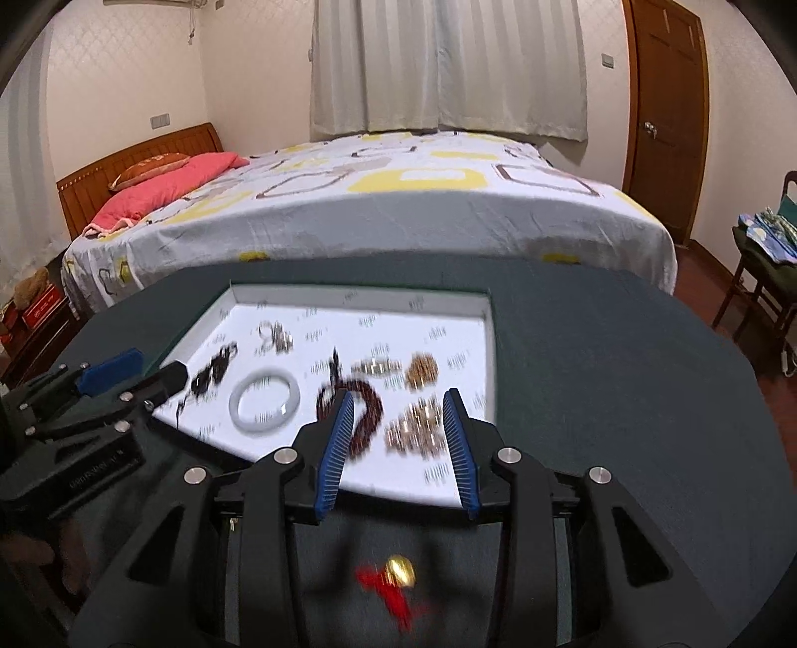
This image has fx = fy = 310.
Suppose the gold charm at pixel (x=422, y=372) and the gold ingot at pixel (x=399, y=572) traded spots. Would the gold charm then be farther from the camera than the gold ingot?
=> No
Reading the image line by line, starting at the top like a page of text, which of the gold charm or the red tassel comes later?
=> The red tassel
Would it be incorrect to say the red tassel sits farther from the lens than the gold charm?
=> Yes
